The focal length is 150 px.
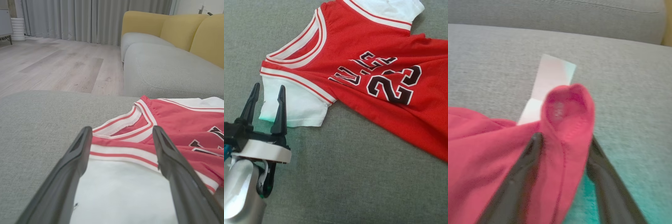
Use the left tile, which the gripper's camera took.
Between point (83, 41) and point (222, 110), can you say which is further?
point (83, 41)

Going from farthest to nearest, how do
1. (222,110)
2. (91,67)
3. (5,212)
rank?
(91,67), (222,110), (5,212)

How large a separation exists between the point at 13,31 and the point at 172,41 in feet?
8.058

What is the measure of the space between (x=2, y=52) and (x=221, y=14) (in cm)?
238.6

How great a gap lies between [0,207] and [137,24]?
287.7 centimetres

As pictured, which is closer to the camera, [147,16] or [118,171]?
[118,171]

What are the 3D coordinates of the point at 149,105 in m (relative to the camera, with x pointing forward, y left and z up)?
(0.295, -0.073, 0.014)

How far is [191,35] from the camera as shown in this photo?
140.9cm

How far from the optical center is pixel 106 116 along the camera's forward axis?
0.270 meters

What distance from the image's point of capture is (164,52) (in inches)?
39.02

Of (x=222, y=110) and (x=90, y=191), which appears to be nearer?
(x=90, y=191)

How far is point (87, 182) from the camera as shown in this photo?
0.520 ft

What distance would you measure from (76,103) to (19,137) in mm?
116

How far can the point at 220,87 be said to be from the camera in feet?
1.840

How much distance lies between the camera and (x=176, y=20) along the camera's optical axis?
180.9cm

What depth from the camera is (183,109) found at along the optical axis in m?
0.287

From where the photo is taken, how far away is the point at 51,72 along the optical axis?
1526mm

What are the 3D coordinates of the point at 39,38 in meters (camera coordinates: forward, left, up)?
(3.033, 1.384, 1.401)

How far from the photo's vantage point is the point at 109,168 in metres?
0.169

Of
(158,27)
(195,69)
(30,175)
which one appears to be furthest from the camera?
(158,27)

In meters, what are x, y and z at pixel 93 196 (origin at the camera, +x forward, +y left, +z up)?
(0.146, 0.018, -0.083)

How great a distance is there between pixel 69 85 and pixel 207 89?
105.0 centimetres

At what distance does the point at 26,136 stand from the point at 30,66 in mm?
1651
